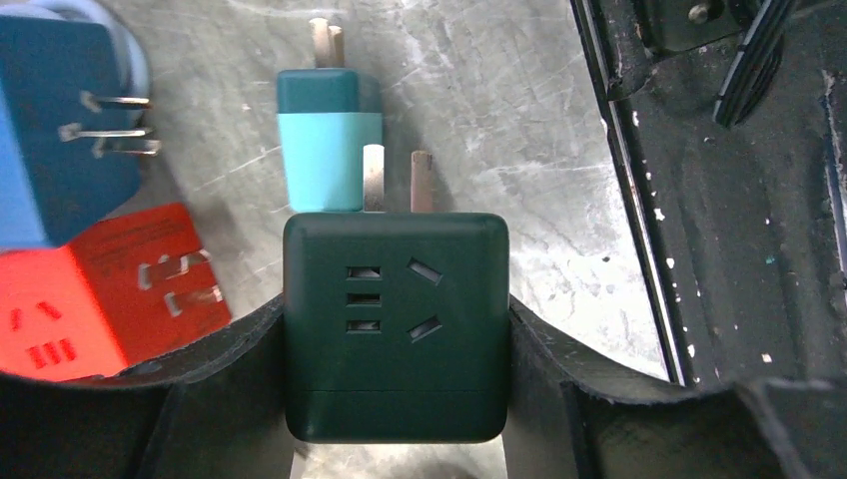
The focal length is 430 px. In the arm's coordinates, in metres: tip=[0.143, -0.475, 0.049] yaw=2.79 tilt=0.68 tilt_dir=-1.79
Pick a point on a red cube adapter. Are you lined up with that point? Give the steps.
Red cube adapter: at (110, 299)
Going straight down, the gripper lands at: (404, 292)
Error right in the picture ≈ -0.095 m
Error up in the picture ≈ 0.000 m
Picture right, in the arm's axes = (cos(yaw), sin(yaw)) = (cos(2.79), sin(2.79)) = (-0.939, 0.344)
Picture up, in the arm's axes = (-sin(yaw), cos(yaw)) = (-0.344, -0.939)
Move = error right × picture right + error up × picture up = -0.095 × (-0.939, 0.344) + 0.000 × (-0.344, -0.939) = (0.089, -0.033) m
Target = tip + move = (0.143, -0.475) + (0.089, -0.033) = (0.232, -0.508) m
Length of the move = √(0.089² + (-0.033)²) = 0.095 m
Lined up (within 0.02 m)? 0.095 ≥ 0.02, so no
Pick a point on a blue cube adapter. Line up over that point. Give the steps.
Blue cube adapter: at (69, 180)
Going straight down, the gripper lands at: (404, 292)
Error right in the picture ≈ -0.095 m
Error up in the picture ≈ 0.040 m
Picture right, in the arm's axes = (cos(yaw), sin(yaw)) = (cos(2.79), sin(2.79)) = (-0.939, 0.344)
Picture up, in the arm's axes = (-sin(yaw), cos(yaw)) = (-0.344, -0.939)
Move = error right × picture right + error up × picture up = -0.095 × (-0.939, 0.344) + 0.040 × (-0.344, -0.939) = (0.075, -0.070) m
Target = tip + move = (0.143, -0.475) + (0.075, -0.070) = (0.218, -0.545) m
Length of the move = √(0.075² + (-0.070)²) = 0.103 m
Lined up before moving (within 0.02 m)? 0.103 ≥ 0.02, so no
